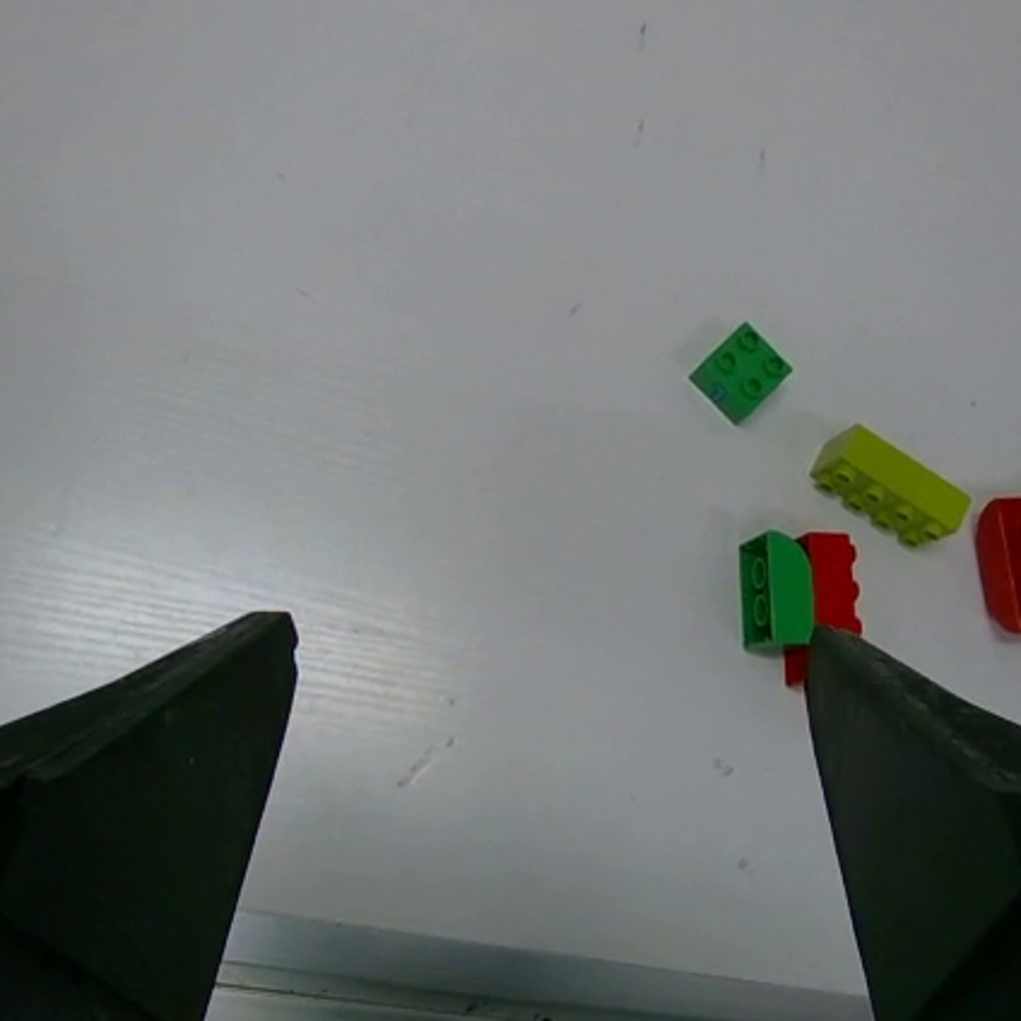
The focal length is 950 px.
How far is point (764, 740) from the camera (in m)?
0.406
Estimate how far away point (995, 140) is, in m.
0.508
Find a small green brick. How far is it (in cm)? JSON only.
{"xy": [745, 369], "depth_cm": 42.0}
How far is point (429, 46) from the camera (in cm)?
43.9
